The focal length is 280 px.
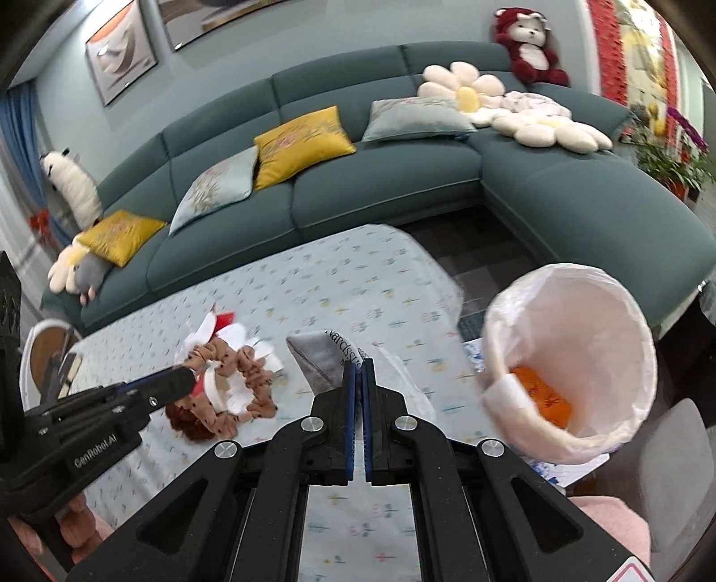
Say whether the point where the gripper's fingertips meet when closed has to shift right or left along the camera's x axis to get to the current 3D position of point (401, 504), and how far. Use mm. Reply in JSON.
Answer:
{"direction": "right", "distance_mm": 38}

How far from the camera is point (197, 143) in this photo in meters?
1.156

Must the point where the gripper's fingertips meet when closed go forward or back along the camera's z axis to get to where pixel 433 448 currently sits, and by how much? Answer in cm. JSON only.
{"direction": "back", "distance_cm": 6.1}

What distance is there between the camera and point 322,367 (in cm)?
13.7

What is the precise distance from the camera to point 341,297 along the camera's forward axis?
0.422m

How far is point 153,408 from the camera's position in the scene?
0.115 m

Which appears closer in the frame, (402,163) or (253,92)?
(402,163)

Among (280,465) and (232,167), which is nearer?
(280,465)

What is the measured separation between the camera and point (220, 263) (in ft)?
2.999

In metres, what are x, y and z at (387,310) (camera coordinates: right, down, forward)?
(0.038, 0.013, 0.382)

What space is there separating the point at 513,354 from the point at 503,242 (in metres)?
0.807

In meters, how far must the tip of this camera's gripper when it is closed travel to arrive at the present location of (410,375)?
0.192

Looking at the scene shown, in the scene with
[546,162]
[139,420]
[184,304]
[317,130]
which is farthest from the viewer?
[317,130]

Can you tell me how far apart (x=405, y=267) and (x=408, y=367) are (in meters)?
0.176

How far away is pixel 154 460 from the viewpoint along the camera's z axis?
28.2 centimetres

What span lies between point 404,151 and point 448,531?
1039 mm

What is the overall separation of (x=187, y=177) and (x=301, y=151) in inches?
29.70

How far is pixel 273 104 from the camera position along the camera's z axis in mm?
1132

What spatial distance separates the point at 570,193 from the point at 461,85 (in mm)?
972

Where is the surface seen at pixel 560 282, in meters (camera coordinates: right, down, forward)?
(0.281, -0.027, 0.314)

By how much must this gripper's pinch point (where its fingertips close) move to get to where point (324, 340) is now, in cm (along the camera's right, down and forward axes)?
(-1.9, -1.7, 0.8)

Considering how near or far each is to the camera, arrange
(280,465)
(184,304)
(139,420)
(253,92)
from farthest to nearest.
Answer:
(253,92) > (184,304) > (139,420) > (280,465)

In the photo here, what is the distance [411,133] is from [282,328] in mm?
887

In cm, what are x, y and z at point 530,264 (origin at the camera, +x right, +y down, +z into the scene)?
(66.7, -14.3, 93.1)

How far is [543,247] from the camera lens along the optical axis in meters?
0.601

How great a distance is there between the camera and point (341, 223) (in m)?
0.903

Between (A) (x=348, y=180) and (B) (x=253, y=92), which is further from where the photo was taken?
(B) (x=253, y=92)
